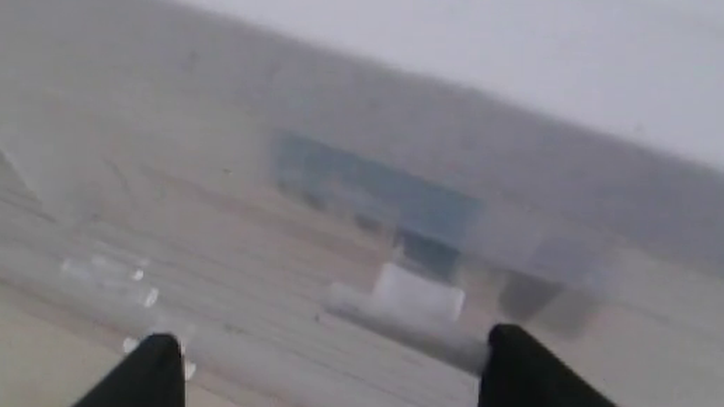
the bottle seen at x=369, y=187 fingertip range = 1.5 inches
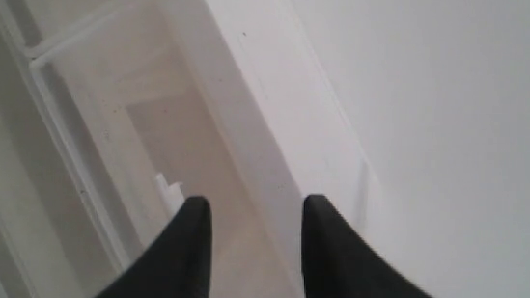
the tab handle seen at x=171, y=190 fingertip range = 4.0 inches
